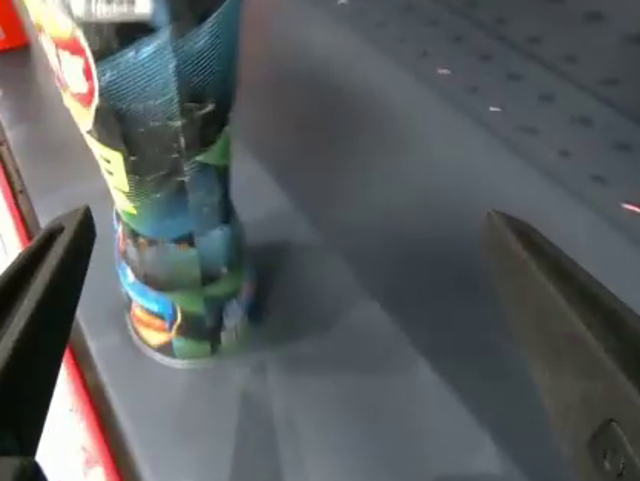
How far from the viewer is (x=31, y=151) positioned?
1.022 ft

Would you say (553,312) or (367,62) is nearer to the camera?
(553,312)

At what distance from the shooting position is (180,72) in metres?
0.13

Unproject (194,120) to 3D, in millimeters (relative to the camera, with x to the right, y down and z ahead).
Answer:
(-37, -35, 144)

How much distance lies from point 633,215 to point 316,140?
7.81 inches

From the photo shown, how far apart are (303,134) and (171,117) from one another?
219mm

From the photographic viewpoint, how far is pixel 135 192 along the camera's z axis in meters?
0.16

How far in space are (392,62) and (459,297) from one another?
0.728 feet

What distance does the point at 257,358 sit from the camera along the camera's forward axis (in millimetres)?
247

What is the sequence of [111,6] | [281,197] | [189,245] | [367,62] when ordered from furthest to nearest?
[367,62] > [281,197] > [189,245] > [111,6]

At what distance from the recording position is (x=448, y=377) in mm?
255

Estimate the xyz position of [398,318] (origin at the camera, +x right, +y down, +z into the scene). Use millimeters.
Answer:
(40, 41, 272)

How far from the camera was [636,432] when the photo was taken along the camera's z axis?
0.08 metres

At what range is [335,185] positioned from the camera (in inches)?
12.86

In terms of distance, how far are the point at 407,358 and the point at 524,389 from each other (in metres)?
0.06

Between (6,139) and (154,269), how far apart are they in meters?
0.21

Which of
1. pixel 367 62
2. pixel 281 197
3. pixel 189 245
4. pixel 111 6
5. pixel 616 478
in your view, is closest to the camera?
pixel 616 478

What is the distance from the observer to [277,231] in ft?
0.97

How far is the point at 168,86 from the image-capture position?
5.19 inches

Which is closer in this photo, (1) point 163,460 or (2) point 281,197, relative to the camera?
(1) point 163,460

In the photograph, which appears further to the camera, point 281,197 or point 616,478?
point 281,197

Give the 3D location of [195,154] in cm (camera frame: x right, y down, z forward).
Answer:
(-3.9, -2.7, 15.3)

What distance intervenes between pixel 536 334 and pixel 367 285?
7.02 inches
